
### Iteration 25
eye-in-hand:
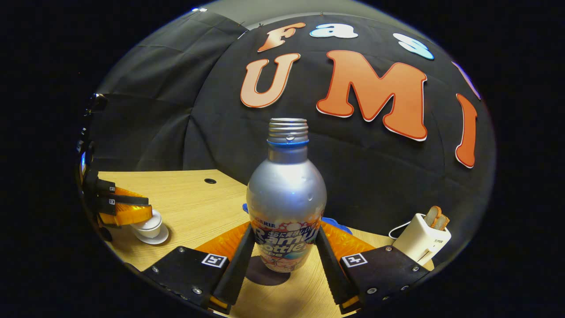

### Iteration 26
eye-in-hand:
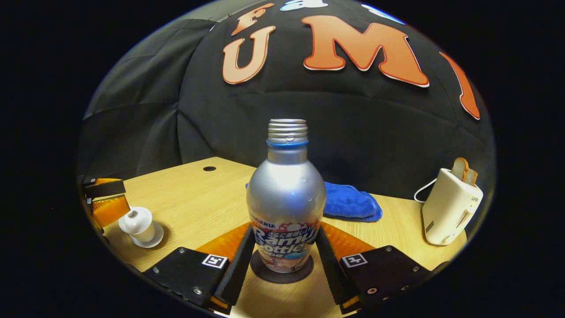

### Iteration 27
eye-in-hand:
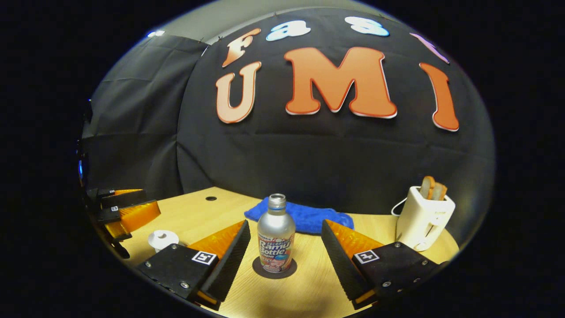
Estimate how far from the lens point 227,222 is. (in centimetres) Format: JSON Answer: {"estimate_cm": 39.8}
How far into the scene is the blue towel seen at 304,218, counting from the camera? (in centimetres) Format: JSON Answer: {"estimate_cm": 36.7}
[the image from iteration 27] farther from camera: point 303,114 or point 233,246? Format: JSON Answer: {"estimate": "point 303,114"}
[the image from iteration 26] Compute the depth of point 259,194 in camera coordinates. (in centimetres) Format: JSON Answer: {"estimate_cm": 8.6}
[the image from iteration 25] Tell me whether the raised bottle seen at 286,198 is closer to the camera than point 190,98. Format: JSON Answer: {"estimate": true}
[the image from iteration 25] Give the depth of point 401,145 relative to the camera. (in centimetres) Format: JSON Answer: {"estimate_cm": 30.0}
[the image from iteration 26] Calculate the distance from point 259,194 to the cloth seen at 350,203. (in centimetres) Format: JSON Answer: {"estimate_cm": 24.6}
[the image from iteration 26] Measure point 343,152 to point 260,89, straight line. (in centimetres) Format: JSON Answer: {"estimate_cm": 34.8}
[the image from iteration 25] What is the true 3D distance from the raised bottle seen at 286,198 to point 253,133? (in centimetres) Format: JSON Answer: {"estimate_cm": 51.8}
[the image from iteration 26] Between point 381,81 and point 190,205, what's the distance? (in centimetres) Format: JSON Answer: {"estimate_cm": 59.2}
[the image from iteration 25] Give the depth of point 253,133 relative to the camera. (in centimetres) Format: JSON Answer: {"estimate_cm": 55.6}
